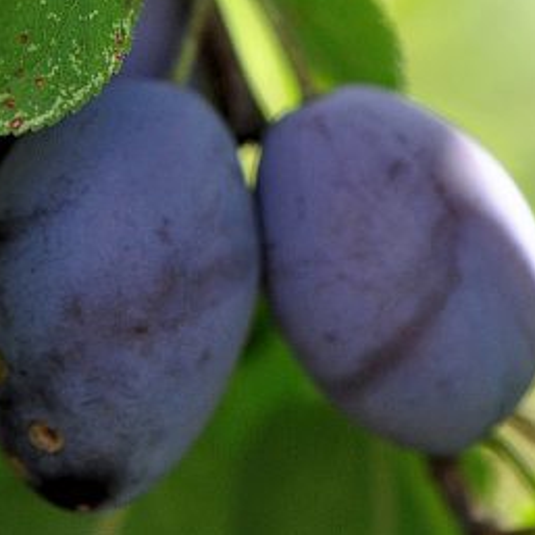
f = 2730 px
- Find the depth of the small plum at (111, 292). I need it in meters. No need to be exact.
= 0.26
